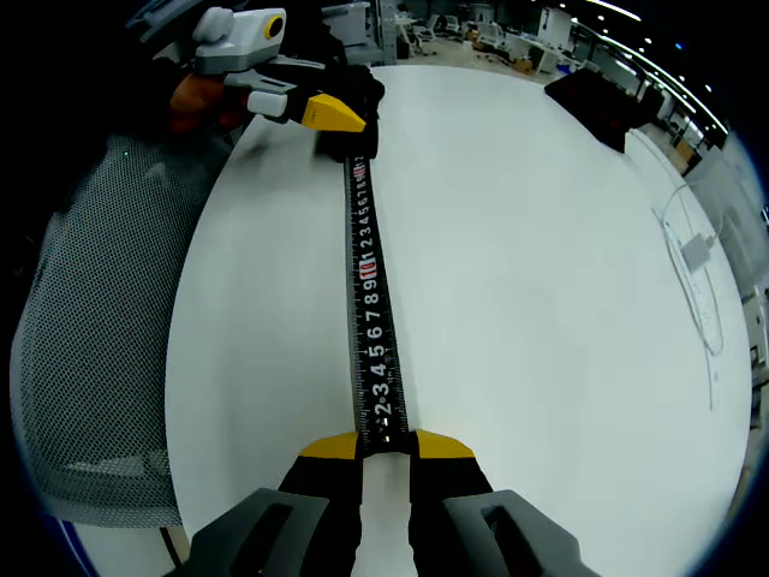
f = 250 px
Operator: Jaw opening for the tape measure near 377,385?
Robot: 22 mm
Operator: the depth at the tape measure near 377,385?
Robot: 115 mm
